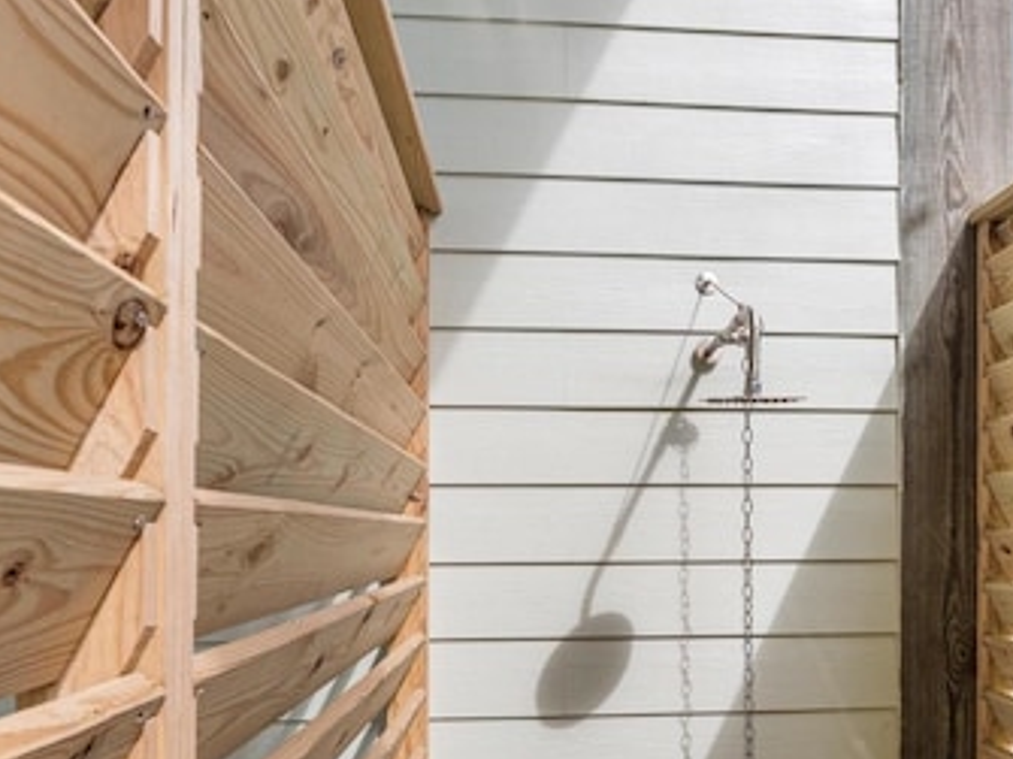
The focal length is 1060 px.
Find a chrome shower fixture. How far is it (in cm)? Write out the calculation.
Position in the image: (733, 337)
Opposite edges: (709, 273), (754, 403)
Size in pixels = sqrt((754 - 709)**2 + (403 - 273)**2) = 138 px
Physical size ~ 28.0 cm
Depth = focal length * physical size / size in pixels = 1060 * 28.0 / 138 = 215.1 cm
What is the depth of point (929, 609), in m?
2.386
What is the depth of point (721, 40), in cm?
236.9
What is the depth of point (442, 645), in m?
2.324
